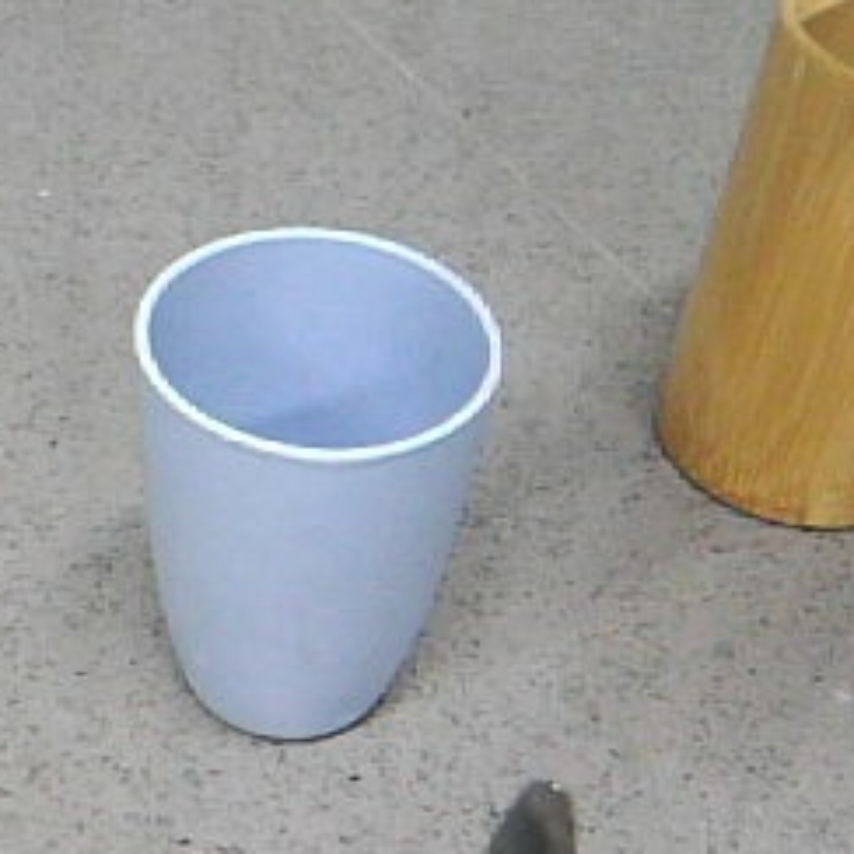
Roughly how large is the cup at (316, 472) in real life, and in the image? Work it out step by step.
Physical size ≈ 12.0 cm
Opposite edges: (316, 229), (316, 736)
Size in the image = 736 - 229 = 507 px
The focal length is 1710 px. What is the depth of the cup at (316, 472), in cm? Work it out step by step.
Distance from the camera = focal length × physical size / size in the image = 1710 × 12.0 / 507 = 40.5 cm
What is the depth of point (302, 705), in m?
0.41
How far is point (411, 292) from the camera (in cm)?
38.9
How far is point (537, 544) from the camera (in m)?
0.48
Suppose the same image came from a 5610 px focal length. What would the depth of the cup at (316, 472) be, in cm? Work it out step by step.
Distance from the camera = focal length × physical size / size in the image = 5610 × 12.0 / 507 = 132.8 cm
